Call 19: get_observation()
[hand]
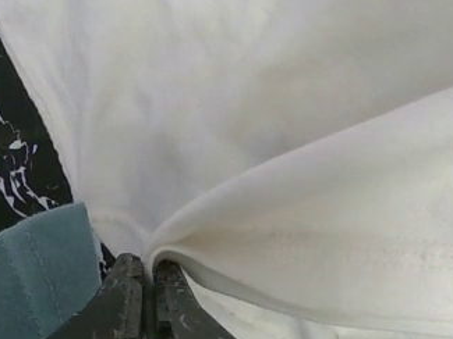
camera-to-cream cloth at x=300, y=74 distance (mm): 198
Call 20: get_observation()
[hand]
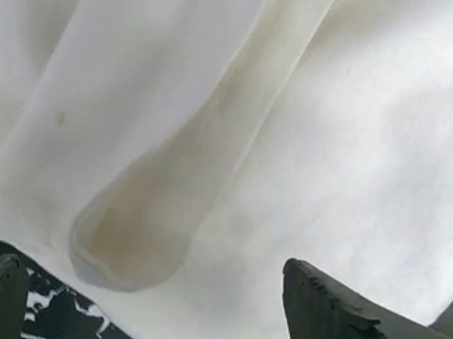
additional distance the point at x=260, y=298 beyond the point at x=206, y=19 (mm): 39
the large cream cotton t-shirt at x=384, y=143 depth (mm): 171
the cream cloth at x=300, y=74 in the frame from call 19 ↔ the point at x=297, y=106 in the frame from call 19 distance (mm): 11
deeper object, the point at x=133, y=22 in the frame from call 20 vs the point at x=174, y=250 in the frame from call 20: point at x=174, y=250 in the frame from call 20
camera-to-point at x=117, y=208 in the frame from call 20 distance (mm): 170
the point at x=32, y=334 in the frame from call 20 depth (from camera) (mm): 232
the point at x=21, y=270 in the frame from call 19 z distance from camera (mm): 131
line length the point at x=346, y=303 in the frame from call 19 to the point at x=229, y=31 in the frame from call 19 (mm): 111
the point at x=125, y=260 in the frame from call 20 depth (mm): 173
